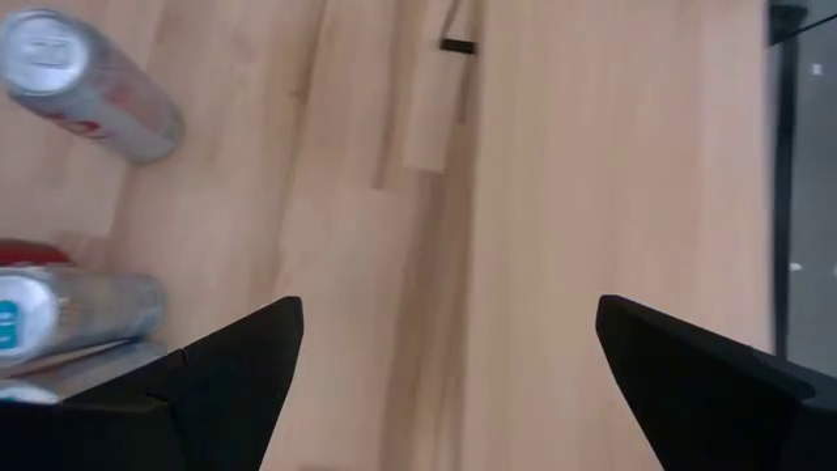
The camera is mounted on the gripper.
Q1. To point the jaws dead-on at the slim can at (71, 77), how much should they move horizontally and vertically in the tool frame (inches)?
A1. Go 8.3 inches left and 2.2 inches up.

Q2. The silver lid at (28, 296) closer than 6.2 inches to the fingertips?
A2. No

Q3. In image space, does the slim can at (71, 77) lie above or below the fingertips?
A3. In the picture, the slim can at (71, 77) is above the fingertips.

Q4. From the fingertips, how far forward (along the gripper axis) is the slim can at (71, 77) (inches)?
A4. That'd be 6.5 inches.

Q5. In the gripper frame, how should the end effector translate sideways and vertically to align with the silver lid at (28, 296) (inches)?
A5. It's 8.4 inches left and 2.0 inches down.

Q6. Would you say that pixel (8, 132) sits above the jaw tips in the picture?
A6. Yes.

